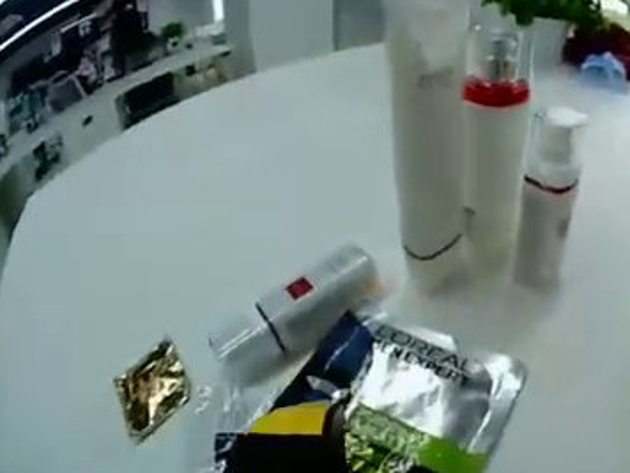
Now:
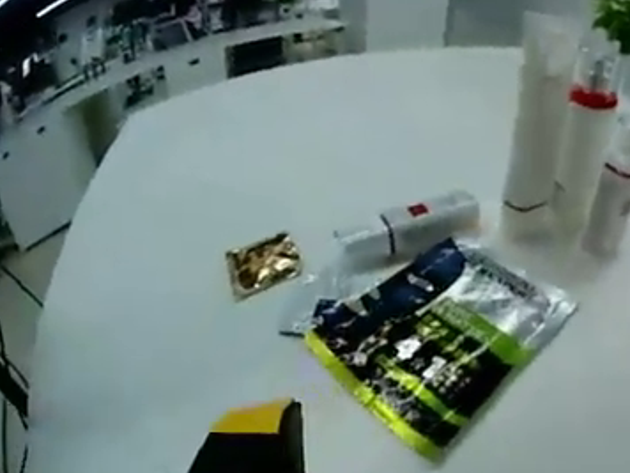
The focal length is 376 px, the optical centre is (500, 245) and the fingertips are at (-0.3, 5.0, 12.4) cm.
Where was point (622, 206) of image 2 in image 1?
[556, 227]
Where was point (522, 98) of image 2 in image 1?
[397, 111]
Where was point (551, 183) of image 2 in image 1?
[458, 211]
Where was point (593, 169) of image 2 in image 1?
[510, 181]
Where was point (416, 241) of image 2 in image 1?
[308, 329]
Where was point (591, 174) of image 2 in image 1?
[509, 188]
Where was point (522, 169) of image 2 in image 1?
[418, 202]
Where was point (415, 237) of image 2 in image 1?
[305, 324]
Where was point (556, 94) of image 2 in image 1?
[446, 96]
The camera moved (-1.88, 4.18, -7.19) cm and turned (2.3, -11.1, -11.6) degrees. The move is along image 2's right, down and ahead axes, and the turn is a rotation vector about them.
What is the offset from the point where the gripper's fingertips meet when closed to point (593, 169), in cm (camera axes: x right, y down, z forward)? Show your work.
Same point in image 1: (510, 181)
Lens distortion: too large to triangulate
Depth by eye ≈ 31.6 cm
Right of the camera ≈ 8.1 cm
Down from the camera ≈ -6.7 cm
Offset = (right, down, depth) − fingertips = (8.1, -6.7, 31.6) − (-0.3, 5.0, 12.4) = (8.4, -11.7, 19.2) cm
Would closing now pinch that exact spot? no
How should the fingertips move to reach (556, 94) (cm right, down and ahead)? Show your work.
Same point in image 1: (446, 96)
Lens distortion: too large to triangulate
Depth by eye ≈ 25.8 cm
Right of the camera ≈ 4.1 cm
Down from the camera ≈ -11.1 cm
Offset = (right, down, depth) − fingertips = (4.1, -11.1, 25.8) − (-0.3, 5.0, 12.4) = (4.4, -16.1, 13.4) cm
Would closing now pinch that exact spot? no
